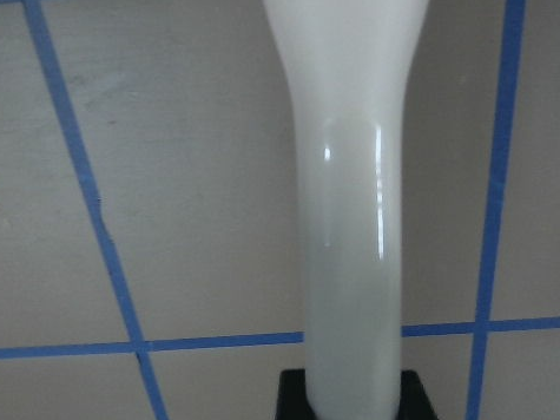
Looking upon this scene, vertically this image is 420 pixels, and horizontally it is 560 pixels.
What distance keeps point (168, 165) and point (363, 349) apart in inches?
8.57

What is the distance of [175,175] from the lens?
1.054 feet

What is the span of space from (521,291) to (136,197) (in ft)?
0.82

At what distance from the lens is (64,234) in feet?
1.14

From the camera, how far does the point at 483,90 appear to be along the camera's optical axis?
28.3cm

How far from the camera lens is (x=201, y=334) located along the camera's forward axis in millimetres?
385

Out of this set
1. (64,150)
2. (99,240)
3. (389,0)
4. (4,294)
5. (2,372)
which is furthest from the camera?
(2,372)

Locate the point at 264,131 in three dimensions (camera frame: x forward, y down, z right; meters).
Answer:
(0.303, -0.043, -0.008)

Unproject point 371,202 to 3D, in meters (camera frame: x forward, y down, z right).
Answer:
(0.118, -0.002, 0.020)

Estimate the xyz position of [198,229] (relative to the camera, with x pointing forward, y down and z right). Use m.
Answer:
(0.340, 0.012, -0.050)

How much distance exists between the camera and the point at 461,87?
283 millimetres

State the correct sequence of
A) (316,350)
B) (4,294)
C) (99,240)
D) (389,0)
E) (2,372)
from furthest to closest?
(2,372) → (4,294) → (99,240) → (316,350) → (389,0)

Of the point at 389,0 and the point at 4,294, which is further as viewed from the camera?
the point at 4,294

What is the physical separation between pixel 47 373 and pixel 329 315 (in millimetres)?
356

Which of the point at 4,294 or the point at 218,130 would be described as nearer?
the point at 218,130

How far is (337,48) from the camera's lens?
11.0 cm

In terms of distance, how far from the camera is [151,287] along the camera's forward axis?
36.6 centimetres

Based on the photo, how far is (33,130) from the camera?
12.30 inches

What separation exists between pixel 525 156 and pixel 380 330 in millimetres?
217

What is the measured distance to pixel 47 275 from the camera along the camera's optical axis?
366mm

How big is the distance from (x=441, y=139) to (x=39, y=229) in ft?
0.81

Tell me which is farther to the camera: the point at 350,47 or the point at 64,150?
the point at 64,150

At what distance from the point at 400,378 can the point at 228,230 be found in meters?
0.22
